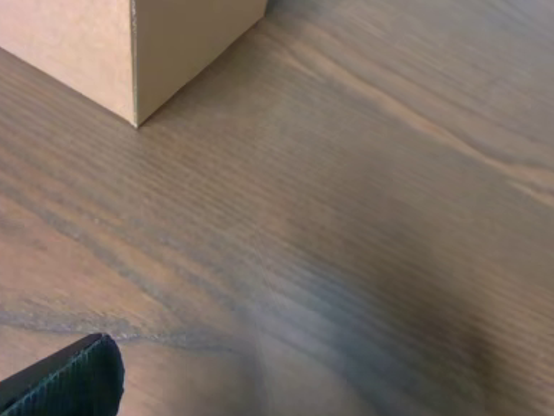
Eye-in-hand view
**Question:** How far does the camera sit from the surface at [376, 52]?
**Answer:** 33.6cm

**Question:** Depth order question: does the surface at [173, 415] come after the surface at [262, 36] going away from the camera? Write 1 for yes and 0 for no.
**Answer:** 0

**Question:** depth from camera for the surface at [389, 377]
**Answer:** 21.0cm

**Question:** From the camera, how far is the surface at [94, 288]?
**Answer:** 20.7cm

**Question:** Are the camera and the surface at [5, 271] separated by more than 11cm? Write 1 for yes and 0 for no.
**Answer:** 1

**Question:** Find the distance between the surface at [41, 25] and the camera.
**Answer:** 22.8cm

